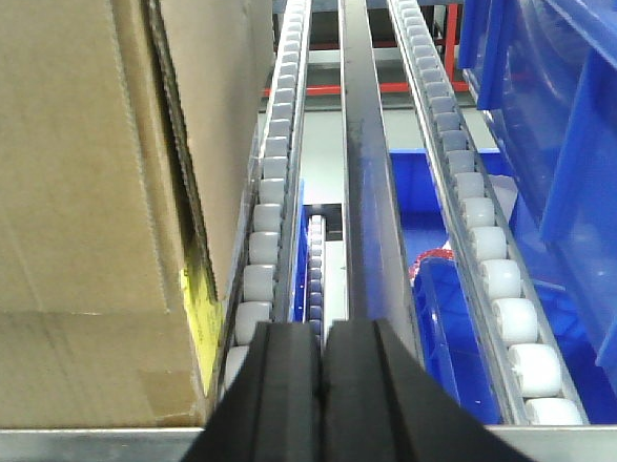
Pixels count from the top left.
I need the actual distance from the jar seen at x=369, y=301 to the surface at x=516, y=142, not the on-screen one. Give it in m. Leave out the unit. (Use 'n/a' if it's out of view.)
n/a

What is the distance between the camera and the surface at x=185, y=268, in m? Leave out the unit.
0.216

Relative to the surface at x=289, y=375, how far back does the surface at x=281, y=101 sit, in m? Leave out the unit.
0.499

